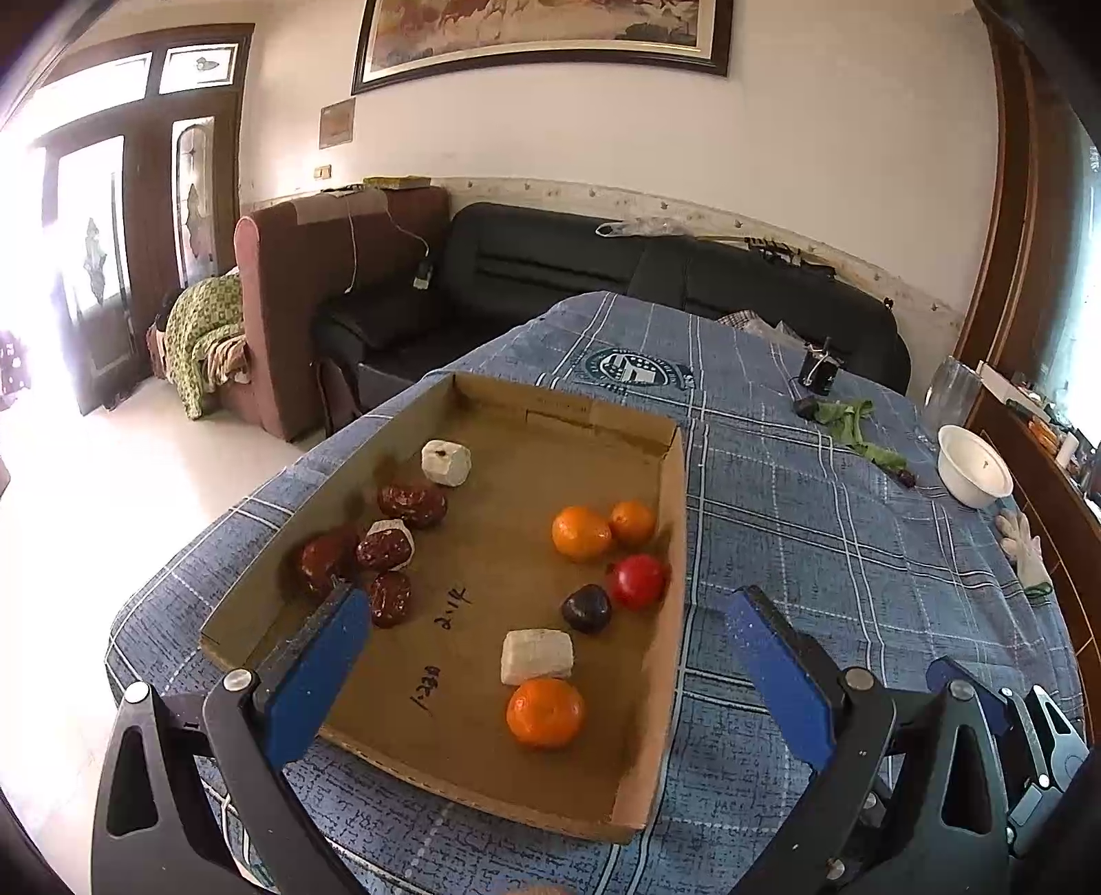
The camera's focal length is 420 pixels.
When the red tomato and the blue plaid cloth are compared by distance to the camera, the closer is the red tomato.
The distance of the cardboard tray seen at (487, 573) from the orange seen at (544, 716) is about 4 in.
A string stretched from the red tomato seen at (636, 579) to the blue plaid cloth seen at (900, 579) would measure 10 in.
